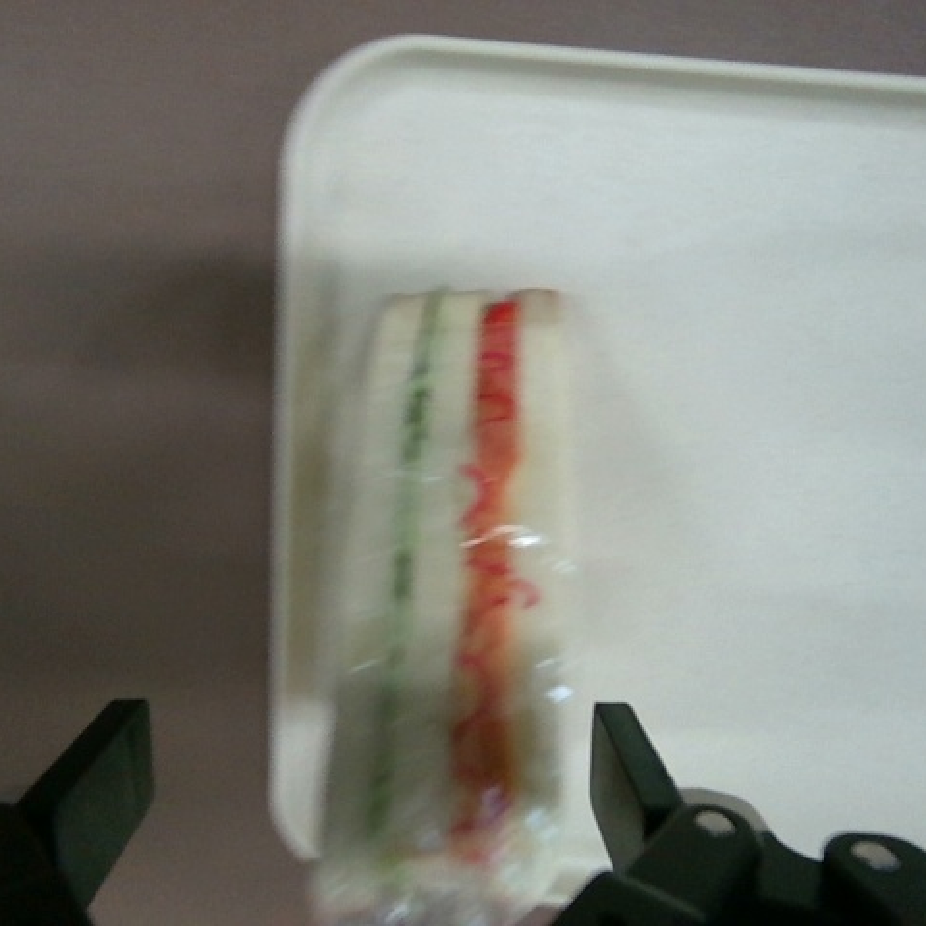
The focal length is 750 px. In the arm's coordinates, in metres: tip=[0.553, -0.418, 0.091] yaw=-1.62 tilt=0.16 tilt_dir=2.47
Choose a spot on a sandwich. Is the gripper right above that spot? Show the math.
Sandwich: pixel (456, 579)
Where the gripper would land: (378, 712)
Gap right in the picture ≈ 0.017 m
Gap up in the picture ≈ 0.029 m
Picture right, in the arm's axes = (cos(yaw), sin(yaw)) = (cos(-1.62), sin(-1.62)) = (-0.049, -0.999)
Picture up, in the arm's axes = (-sin(yaw), cos(yaw)) = (0.999, -0.049)
Move = gap right * picture right + gap up * picture up = 0.017 * (-0.049, -0.999) + 0.029 * (0.999, -0.049) = (0.028, -0.018) m
Target = tip + move = (0.553, -0.418) + (0.028, -0.018) = (0.581, -0.436) m
Length of the move = sqrt(0.028^2 + (-0.018)^2) = 0.033 m
Lined up (within 0.02 m)? 0.033 >= 0.02, so no
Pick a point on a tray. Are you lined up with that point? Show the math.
Tray: pixel (774, 386)
Where the gripper would land: (378, 712)
Gap right in the picture ≈ 0.104 m
Gap up in the picture ≈ 0.057 m
Picture right, in the arm's axes = (cos(yaw), sin(yaw)) = (cos(-1.62), sin(-1.62)) = (-0.049, -0.999)
Picture up, in the arm's axes = (-sin(yaw), cos(yaw)) = (0.999, -0.049)
Move = gap right * picture right + gap up * picture up = 0.104 * (-0.049, -0.999) + 0.057 * (0.999, -0.049) = (0.052, -0.107) m
Target = tip + move = (0.553, -0.418) + (0.052, -0.107) = (0.605, -0.525) m
Length of the move = sqrt(0.052^2 + (-0.107)^2) = 0.119 m
Lined up (within 0.02 m)? 0.119 >= 0.02, so no
